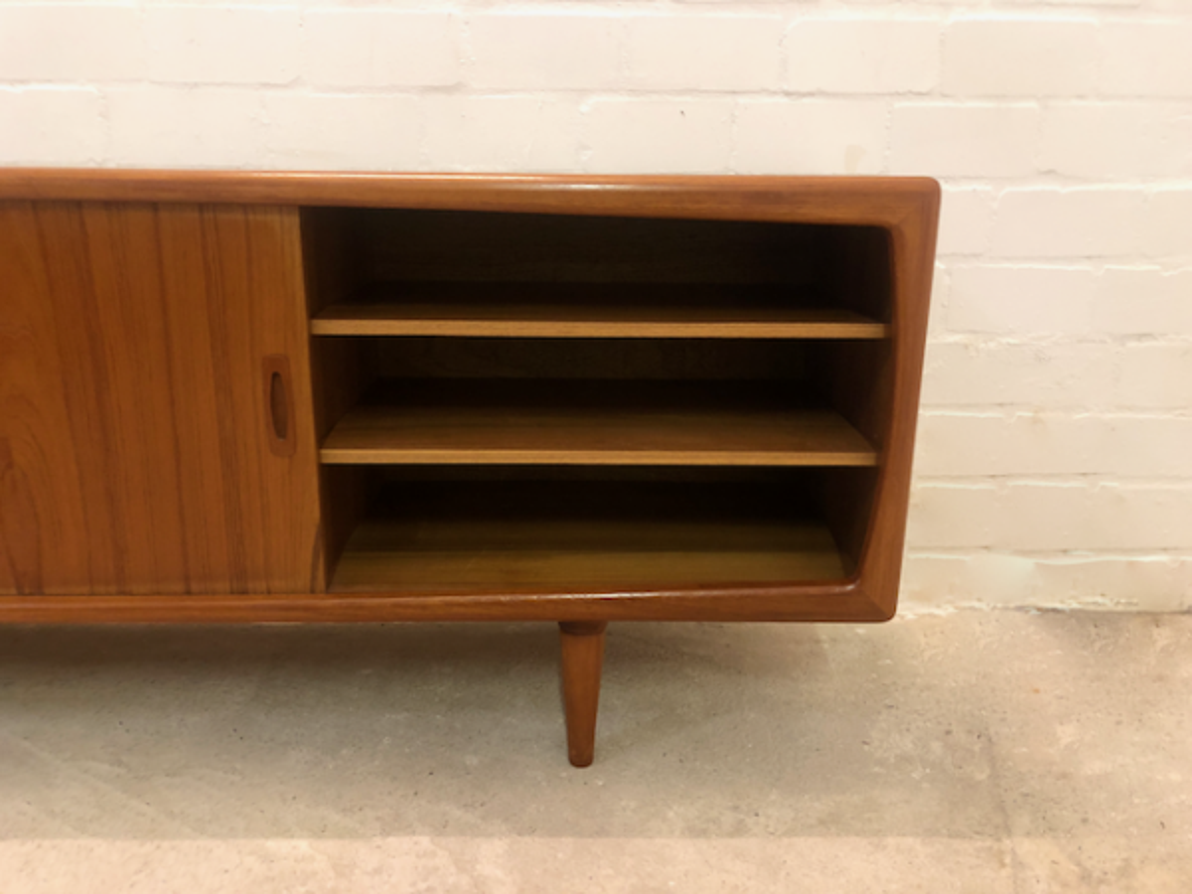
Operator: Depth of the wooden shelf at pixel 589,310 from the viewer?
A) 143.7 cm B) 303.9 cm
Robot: A) 143.7 cm
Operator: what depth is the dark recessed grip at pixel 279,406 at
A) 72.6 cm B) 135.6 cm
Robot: B) 135.6 cm
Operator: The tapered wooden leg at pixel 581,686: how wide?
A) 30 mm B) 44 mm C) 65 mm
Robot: B) 44 mm
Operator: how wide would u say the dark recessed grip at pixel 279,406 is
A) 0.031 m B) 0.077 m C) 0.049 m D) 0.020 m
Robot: A) 0.031 m
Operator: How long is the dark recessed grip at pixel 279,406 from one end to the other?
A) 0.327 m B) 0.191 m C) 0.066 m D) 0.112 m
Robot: D) 0.112 m
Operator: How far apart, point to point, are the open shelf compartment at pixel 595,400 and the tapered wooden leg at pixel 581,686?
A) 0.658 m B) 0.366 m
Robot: B) 0.366 m
